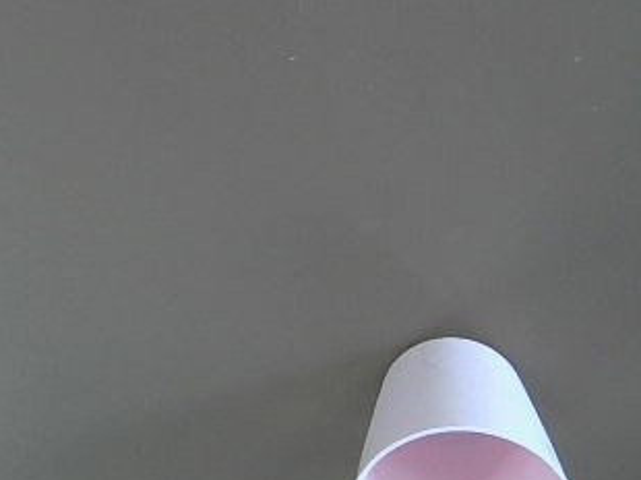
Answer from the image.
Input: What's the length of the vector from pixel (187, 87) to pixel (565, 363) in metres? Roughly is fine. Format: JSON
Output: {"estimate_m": 0.19}
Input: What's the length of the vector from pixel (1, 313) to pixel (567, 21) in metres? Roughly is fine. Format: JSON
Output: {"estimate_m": 0.27}
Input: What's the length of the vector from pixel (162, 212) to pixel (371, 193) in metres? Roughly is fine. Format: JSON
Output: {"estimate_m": 0.09}
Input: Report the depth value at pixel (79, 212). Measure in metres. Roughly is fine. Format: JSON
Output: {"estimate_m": 0.40}
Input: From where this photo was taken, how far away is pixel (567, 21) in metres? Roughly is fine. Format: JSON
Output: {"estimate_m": 0.36}
